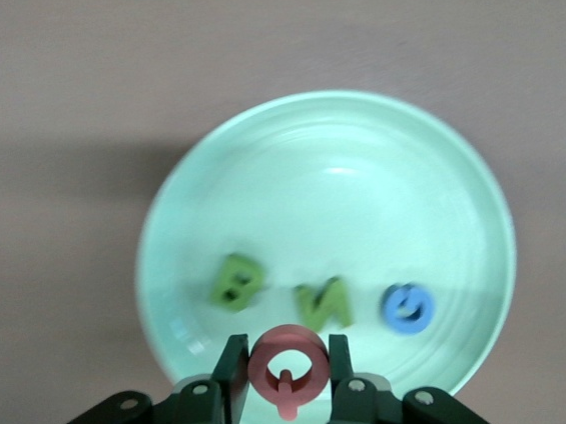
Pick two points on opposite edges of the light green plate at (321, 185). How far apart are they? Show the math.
True span ≈ 19.4 cm
Edge pixels: (144, 228), (515, 253)
Span in the image = √((515 - 144)² + (253 - 228)²) = 372 px
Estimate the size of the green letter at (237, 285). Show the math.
True span ≈ 2.9 cm
Edge pixels: (229, 308), (248, 259)
Span in the image = √((248 - 229)² + (308 - 259)²) = 53 px
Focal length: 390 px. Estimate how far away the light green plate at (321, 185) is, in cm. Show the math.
Distance = focal length × true span / span in the image = 390 × 19.4 / 372 = 20.3 cm
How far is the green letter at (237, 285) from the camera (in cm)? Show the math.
Distance = focal length × true span / span in the image = 390 × 2.9 / 53 = 21.3 cm
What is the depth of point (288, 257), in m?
0.22
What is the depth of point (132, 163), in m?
0.21
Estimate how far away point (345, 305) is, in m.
0.22
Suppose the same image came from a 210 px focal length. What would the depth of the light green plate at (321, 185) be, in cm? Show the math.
Distance = focal length × true span / span in the image = 210 × 19.4 / 372 = 11.0 cm
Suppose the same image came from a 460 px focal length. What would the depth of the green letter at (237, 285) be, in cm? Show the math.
Distance = focal length × true span / span in the image = 460 × 2.9 / 53 = 25.2 cm
